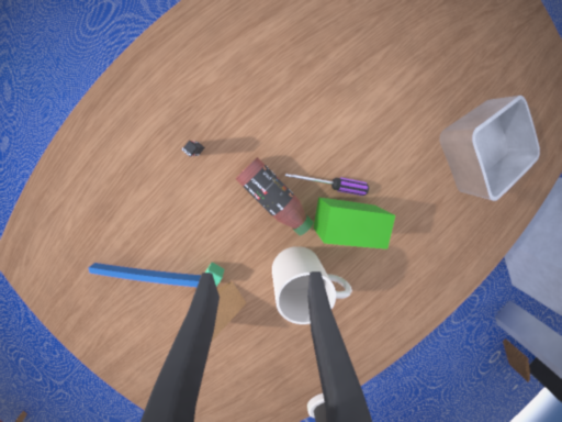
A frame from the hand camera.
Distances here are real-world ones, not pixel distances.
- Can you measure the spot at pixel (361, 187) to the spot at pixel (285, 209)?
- 12 centimetres
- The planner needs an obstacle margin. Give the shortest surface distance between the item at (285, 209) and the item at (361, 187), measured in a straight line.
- 1 centimetre
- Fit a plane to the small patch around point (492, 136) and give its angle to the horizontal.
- 0 deg
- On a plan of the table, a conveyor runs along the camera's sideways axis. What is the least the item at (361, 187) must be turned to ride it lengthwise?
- 10 deg
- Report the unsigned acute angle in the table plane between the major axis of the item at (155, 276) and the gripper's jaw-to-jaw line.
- 6 deg
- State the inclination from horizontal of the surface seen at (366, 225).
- 0 deg
